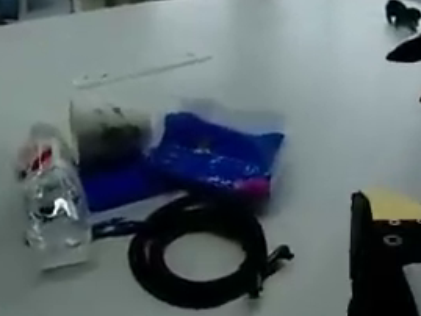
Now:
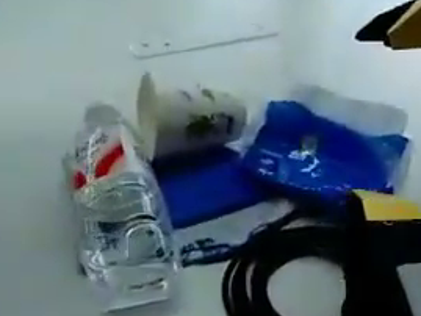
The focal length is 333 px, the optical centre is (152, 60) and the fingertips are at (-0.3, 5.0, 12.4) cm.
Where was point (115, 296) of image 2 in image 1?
[47, 258]
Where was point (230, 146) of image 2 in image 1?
[144, 151]
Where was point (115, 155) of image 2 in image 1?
[45, 158]
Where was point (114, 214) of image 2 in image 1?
[46, 201]
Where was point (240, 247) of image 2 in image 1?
[142, 223]
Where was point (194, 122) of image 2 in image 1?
[106, 132]
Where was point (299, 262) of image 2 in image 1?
[193, 234]
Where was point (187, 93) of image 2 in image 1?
[100, 110]
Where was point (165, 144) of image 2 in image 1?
[85, 150]
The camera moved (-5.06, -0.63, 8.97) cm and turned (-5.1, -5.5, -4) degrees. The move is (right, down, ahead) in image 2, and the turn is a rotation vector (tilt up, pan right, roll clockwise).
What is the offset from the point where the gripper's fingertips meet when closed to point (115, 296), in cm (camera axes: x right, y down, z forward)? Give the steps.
Match in image 1: (47, 258)
Lens distortion: too large to triangulate
Estimated depth ≈ 17.0 cm
Right of the camera ≈ -2.3 cm
Down from the camera ≈ 14.9 cm
From the fingertips = (right, down, depth) − fingertips = (-2.3, 14.9, 17.0) − (-0.3, 5.0, 12.4) = (-2.0, 9.9, 4.6) cm
If I closed now, would that point be between the fingertips? no
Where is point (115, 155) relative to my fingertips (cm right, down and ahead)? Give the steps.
Match in image 1: (45, 158)
Lens distortion: too large to triangulate
Estimated depth ≈ 20.8 cm
Right of the camera ≈ -2.4 cm
Down from the camera ≈ 6.2 cm
From the fingertips = (right, down, depth) − fingertips = (-2.4, 6.2, 20.8) − (-0.3, 5.0, 12.4) = (-2.1, 1.2, 8.4) cm
If I closed now, would that point be between the fingertips? no
